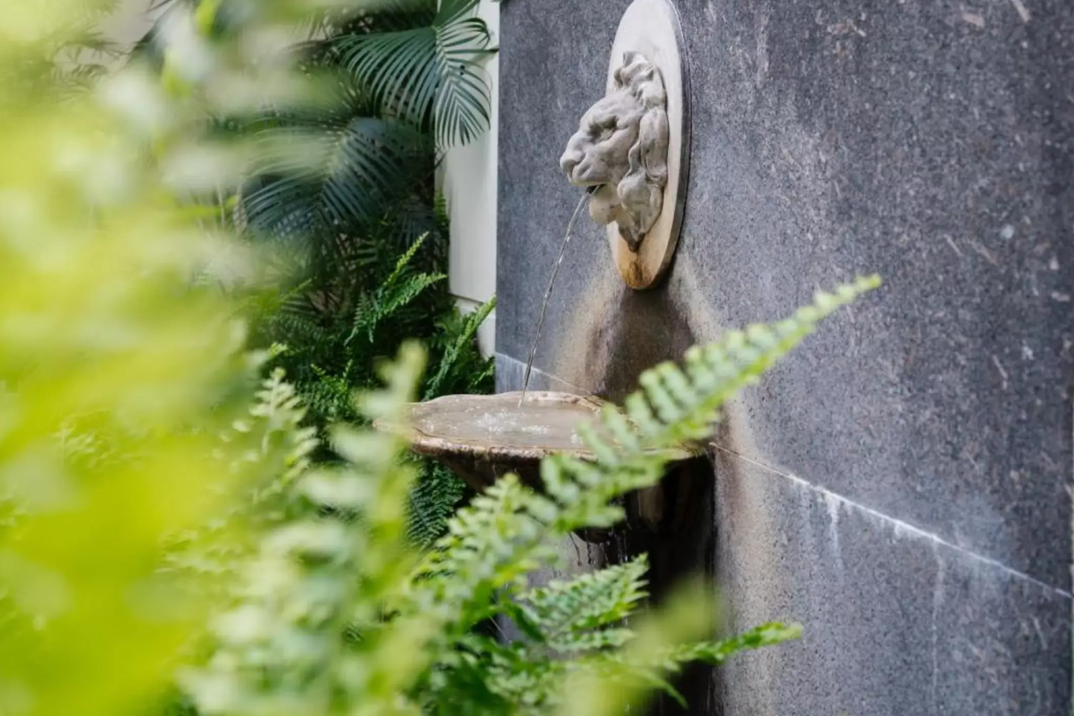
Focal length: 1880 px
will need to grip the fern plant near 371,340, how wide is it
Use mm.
Close to 649 mm.
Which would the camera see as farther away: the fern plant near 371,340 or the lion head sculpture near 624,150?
The fern plant is further away.
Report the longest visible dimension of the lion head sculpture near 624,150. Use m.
0.350 m, roughly.
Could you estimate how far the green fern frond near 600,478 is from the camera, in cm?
I'd estimate 143.0 cm.
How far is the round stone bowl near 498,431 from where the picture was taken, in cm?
Depth: 322.9 cm.
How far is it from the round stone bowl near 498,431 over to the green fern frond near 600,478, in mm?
Roughly 1808 mm in a straight line.
